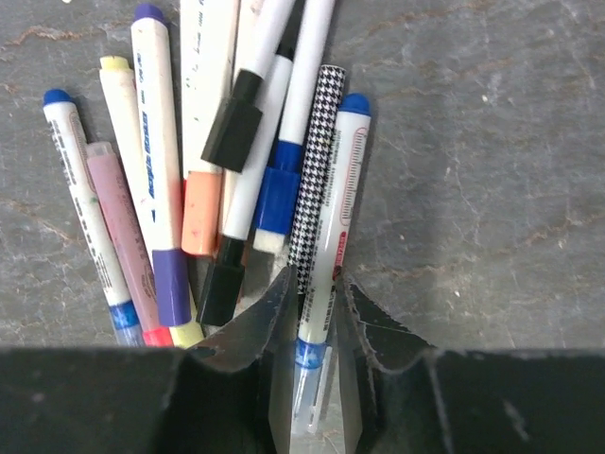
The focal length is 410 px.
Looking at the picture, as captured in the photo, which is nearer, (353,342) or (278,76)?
(353,342)

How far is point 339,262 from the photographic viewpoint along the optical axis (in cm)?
15.0

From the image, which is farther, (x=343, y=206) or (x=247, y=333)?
(x=343, y=206)

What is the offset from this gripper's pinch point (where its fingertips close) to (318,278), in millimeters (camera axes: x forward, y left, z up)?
(1, 0, -2)

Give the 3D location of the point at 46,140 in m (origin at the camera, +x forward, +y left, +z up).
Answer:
(0.186, 0.113, 0.038)

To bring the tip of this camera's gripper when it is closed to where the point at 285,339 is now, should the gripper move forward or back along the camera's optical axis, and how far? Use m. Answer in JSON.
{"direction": "back", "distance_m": 0.052}

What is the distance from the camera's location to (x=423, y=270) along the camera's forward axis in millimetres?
152

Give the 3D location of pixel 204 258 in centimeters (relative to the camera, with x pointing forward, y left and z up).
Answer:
(17.2, 4.0, -1.3)

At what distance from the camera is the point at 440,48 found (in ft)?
0.460

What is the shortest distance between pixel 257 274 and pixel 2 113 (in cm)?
13.9

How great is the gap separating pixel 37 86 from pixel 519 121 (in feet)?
0.649

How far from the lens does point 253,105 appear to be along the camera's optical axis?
0.140m

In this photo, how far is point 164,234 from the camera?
0.516 feet

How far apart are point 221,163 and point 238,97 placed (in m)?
0.023

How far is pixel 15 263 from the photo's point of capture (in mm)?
200

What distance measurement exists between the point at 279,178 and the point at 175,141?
4.7 centimetres

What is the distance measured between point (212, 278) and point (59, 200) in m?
0.093

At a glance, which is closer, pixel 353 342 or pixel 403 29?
pixel 353 342

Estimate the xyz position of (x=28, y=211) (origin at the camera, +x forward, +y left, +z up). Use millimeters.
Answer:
(193, 126, 7)

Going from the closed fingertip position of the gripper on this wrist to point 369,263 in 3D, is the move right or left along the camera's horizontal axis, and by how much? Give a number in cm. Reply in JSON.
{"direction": "right", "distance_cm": 2.0}

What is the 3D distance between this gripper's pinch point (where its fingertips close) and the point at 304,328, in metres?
0.022

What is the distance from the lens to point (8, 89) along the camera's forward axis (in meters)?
0.187

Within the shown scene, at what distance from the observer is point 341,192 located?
0.479 ft

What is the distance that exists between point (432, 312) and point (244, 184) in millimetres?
85

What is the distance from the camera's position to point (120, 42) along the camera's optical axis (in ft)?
0.558
